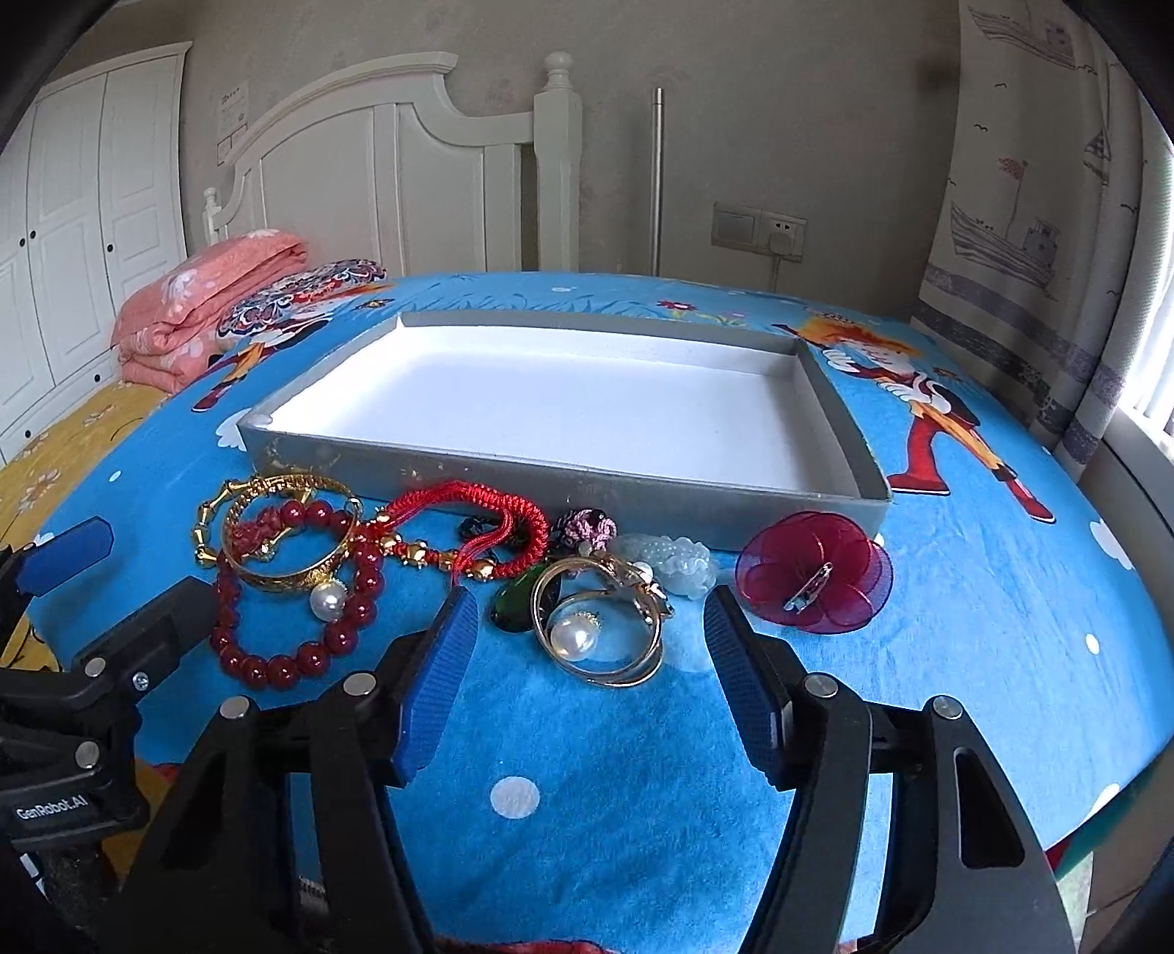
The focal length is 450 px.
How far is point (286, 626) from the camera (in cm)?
12.7
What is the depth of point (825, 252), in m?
0.667
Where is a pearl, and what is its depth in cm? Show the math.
Pixel: (577, 634)
Opposite edges: (554, 648), (600, 623)
Size in pixels = sqrt((600 - 554)^2 + (648 - 623)^2) = 52 px
Real size: about 1.5 cm
Depth = focal length * real size / size in pixels = 450 * 1.5 / 52 = 13.0 cm
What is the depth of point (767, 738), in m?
0.068
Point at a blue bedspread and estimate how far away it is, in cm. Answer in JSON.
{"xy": [646, 842], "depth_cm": 8.3}
